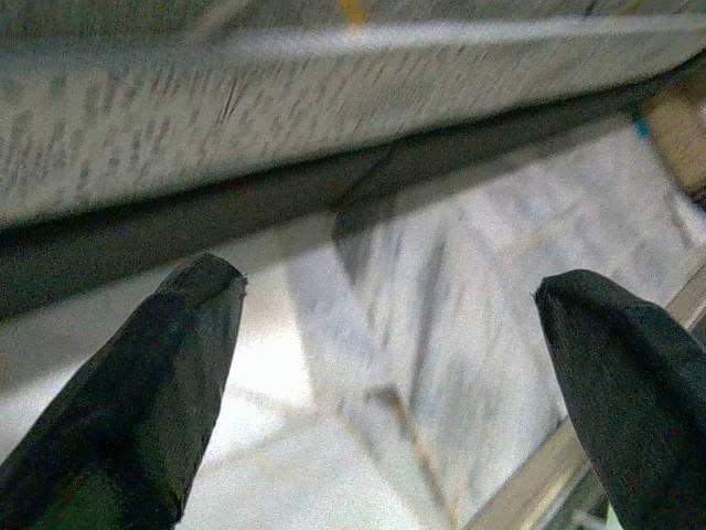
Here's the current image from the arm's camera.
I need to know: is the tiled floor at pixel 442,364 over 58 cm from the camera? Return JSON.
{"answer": true}
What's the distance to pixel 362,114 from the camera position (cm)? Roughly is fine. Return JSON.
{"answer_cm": 38}
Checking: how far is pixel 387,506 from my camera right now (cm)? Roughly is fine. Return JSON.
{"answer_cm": 60}
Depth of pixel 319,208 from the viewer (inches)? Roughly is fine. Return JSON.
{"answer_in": 28}
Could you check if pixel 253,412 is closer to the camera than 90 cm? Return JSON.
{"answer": true}
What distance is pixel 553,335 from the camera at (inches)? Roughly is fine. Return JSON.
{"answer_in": 4}
